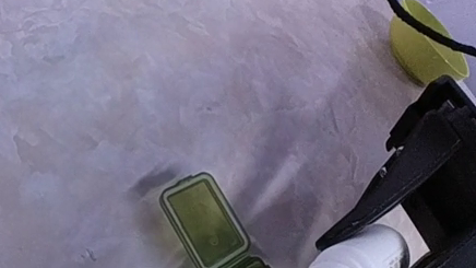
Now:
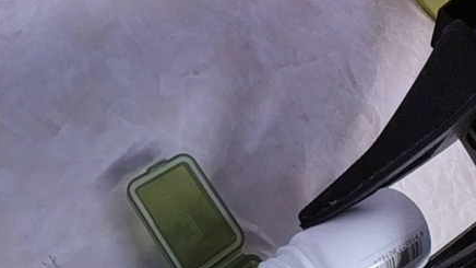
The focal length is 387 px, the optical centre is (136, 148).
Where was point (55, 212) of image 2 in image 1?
[93, 214]
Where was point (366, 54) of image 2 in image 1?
[347, 103]
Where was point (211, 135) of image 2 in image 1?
[220, 161]
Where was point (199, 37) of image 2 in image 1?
[211, 78]
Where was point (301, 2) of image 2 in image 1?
[296, 55]
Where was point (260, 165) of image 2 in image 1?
[258, 189]
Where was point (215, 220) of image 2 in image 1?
[228, 227]
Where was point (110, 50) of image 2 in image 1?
[139, 82]
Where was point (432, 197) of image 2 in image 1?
[399, 228]
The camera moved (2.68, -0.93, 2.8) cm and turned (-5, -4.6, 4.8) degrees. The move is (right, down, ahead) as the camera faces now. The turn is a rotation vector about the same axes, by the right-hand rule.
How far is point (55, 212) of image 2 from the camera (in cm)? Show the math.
Match in image 1: (93, 214)
Lens distortion: small
Without the rotation = (93, 214) rotated by (5, 4.6, -4.8) degrees = (129, 181)
Parallax in x = 129 - 55 = 74 px
Pixels from centre = 129 - 136 = -7 px
Depth = (focal length * move right - pixels from centre * move ahead) / parallax = (387 * 2.68 - (-7) * 2.8) / 74 = (1037.16 - (-19.6)) / 74 = 1056.76 / 74 = 14.3 cm
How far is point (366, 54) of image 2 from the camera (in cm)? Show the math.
Match in image 1: (347, 103)
Lens distortion: too large to triangulate
Estimated depth ~ 22.4 cm
